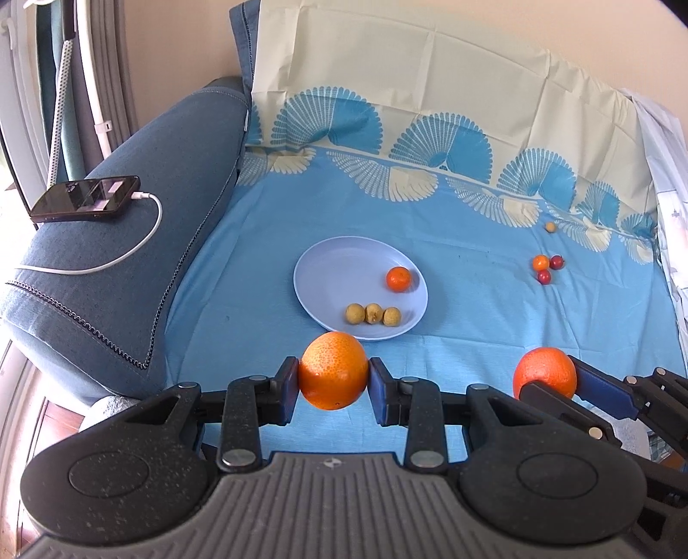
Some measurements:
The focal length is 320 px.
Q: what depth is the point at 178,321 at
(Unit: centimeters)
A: Approximately 39 cm.
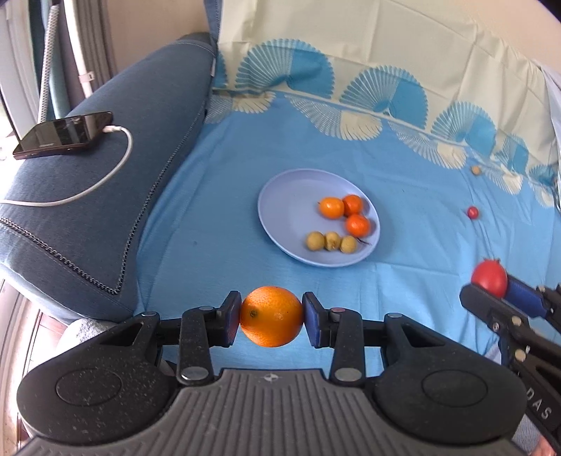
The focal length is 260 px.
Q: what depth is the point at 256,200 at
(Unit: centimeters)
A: Approximately 43 cm.
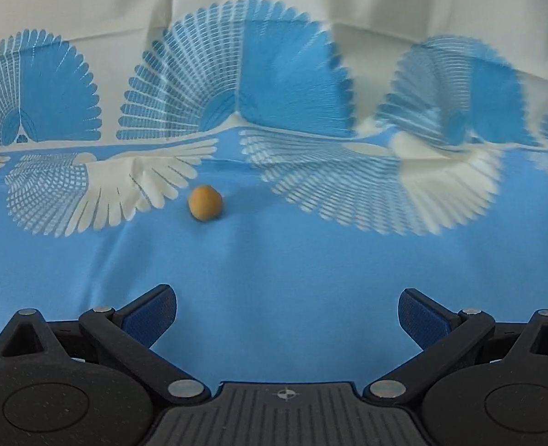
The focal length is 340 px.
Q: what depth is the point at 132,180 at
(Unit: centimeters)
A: Approximately 30 cm.
